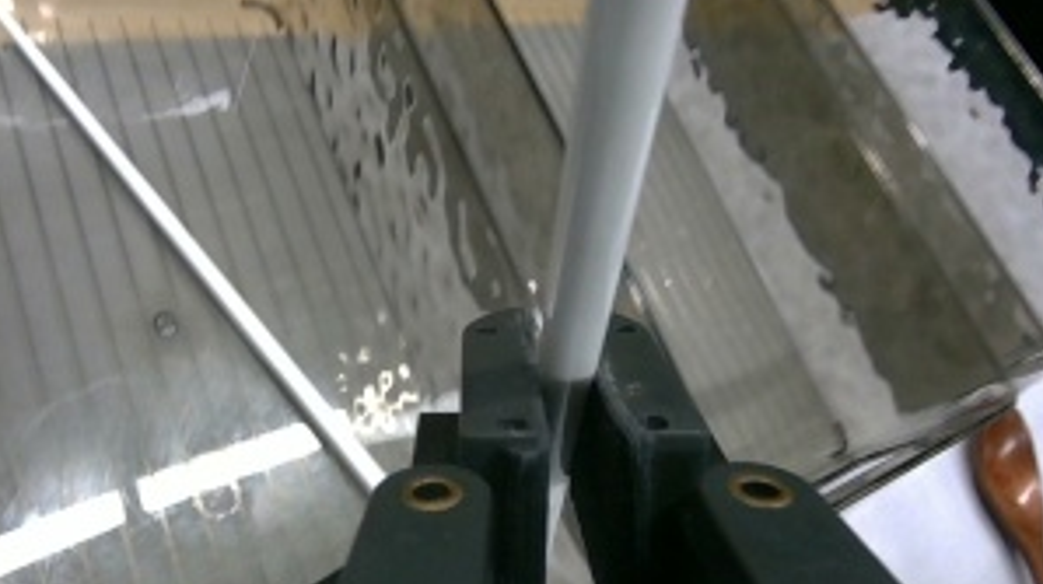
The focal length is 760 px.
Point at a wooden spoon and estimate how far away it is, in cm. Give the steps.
Location: (1013, 484)
Endpoints: (987, 507), (1042, 496)
Span in pixels = sqrt((1042 - 987)**2 + (507 - 496)**2) = 56 px
Actual span ~ 2.6 cm
Distance = focal length * actual span / span in pixels = 760 * 2.6 / 56 = 35.3 cm
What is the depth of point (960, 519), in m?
0.352
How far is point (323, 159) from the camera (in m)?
0.279
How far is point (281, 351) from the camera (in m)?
0.241
